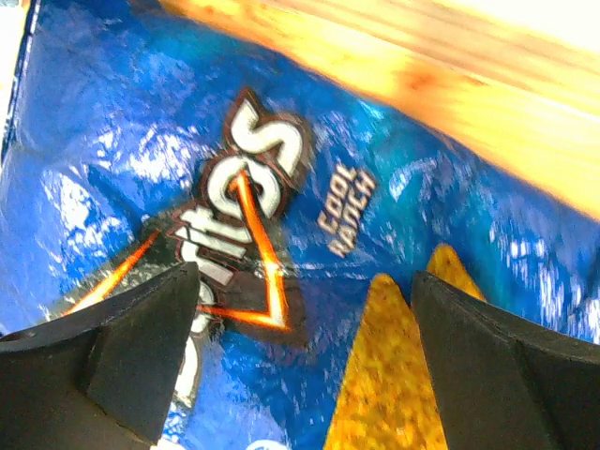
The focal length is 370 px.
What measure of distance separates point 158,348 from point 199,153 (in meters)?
0.068

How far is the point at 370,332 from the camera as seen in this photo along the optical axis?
14.5cm

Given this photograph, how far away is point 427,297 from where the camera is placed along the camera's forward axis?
0.426 ft

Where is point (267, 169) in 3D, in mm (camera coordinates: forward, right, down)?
(132, -14, -21)

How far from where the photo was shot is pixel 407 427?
0.138 m

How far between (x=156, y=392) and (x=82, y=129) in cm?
9.8

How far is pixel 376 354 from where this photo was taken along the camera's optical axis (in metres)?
0.144

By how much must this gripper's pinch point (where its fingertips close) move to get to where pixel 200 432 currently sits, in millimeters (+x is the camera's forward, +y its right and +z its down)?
(1, -43, 66)

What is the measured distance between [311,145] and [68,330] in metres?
0.089

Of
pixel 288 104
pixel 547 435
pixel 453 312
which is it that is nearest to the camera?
pixel 547 435

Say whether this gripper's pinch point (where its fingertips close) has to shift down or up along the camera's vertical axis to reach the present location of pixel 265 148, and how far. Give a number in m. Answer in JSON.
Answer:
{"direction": "up", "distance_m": 0.047}

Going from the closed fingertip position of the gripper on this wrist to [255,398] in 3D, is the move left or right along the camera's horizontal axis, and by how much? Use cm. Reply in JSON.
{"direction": "left", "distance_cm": 2.0}

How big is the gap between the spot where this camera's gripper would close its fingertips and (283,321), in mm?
20

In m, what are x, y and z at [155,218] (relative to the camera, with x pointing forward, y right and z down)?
(0.137, -0.057, -0.004)

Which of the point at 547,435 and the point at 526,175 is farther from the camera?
the point at 526,175

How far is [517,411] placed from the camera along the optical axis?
0.243 feet

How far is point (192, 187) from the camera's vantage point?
0.442ft

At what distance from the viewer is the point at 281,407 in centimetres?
14.6

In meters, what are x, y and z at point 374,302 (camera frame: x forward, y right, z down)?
(0.145, 0.027, 0.029)

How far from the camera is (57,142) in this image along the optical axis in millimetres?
136

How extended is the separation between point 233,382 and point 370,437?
0.058 m

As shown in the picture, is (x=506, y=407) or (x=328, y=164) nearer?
(x=506, y=407)

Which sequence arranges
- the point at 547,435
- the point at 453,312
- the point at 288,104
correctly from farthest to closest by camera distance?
the point at 288,104
the point at 453,312
the point at 547,435

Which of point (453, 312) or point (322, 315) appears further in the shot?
point (322, 315)

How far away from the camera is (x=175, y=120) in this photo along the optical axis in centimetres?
13.2

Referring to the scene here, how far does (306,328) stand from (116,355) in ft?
0.241
